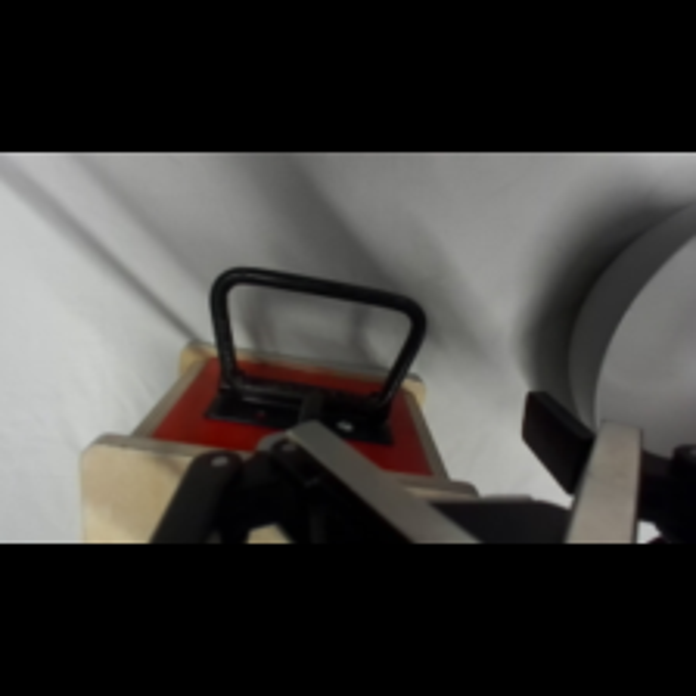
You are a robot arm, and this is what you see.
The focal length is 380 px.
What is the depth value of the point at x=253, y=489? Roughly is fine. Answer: approx. 100mm
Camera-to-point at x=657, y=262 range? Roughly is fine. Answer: approx. 168mm
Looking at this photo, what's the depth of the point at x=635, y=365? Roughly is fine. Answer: approx. 241mm
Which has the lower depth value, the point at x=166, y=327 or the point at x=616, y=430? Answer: the point at x=616, y=430
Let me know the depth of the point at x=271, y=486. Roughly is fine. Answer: approx. 102mm
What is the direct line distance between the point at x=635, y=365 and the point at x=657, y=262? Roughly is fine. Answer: approx. 98mm
